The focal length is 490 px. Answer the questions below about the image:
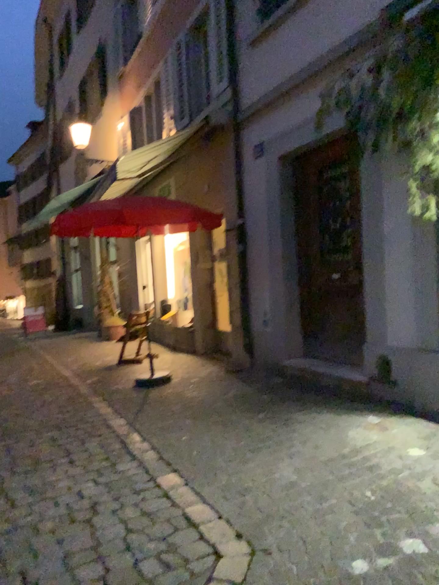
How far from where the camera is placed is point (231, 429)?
12.1ft

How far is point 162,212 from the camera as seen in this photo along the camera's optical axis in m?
4.86

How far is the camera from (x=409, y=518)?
230 cm

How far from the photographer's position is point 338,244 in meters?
4.78

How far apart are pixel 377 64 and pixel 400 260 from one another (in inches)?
57.3

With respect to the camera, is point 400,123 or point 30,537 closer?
point 30,537

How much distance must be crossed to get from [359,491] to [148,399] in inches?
100

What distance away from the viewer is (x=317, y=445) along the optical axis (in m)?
3.23

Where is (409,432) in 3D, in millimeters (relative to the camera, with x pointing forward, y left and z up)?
(3279, -1288, -985)

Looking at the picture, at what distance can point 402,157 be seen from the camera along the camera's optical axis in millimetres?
3697

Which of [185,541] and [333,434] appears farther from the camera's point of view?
[333,434]

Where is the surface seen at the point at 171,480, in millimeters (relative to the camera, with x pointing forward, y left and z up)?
(2973, 288, -1187)

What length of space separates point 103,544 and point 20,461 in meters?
1.37

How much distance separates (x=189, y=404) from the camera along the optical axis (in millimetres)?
4430

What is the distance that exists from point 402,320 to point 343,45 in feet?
8.01

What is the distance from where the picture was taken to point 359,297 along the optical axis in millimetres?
4590

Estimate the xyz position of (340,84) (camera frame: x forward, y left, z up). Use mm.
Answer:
(4020, -1012, 1670)

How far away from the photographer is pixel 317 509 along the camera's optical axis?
2461mm

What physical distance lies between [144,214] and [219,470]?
107 inches

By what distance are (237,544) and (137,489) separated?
2.83ft
